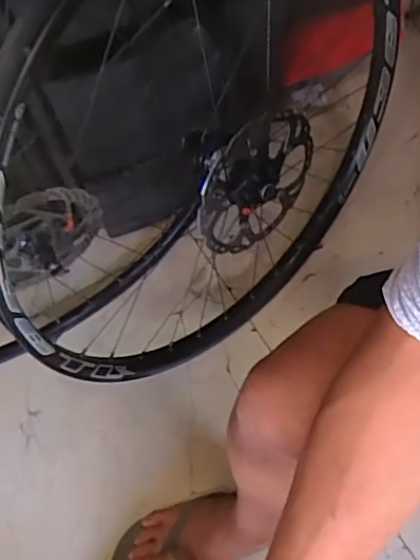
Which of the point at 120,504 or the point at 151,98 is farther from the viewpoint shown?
the point at 120,504

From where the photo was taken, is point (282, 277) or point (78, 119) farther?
point (282, 277)

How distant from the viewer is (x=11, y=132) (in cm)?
47.6

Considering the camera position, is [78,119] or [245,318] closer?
[78,119]

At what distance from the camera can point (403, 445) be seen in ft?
1.127

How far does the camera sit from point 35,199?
0.613 metres

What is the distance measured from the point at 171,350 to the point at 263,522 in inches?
10.23

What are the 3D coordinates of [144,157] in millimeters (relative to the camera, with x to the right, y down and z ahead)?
(-83, -156, 798)

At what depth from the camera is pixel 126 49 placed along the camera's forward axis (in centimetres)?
59.6

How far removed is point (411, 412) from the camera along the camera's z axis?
1.114 ft

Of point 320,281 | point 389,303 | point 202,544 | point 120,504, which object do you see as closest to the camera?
point 389,303

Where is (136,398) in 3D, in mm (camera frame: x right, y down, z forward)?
(-103, 168, 880)

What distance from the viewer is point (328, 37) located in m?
0.925

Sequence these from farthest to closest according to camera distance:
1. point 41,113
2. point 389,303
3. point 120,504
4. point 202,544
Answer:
point 120,504
point 202,544
point 41,113
point 389,303

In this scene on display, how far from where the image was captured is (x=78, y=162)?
2.474 feet

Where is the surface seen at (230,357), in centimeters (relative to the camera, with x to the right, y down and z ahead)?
(3.2, 11.6, 92.1)

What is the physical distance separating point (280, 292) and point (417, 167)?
0.333 meters

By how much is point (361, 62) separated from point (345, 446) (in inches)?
34.57

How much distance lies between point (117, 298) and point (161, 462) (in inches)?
10.01

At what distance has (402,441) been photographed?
0.343 m

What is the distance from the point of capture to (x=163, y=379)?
87.4cm

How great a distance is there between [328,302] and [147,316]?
0.947 feet

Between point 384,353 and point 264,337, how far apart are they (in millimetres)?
614
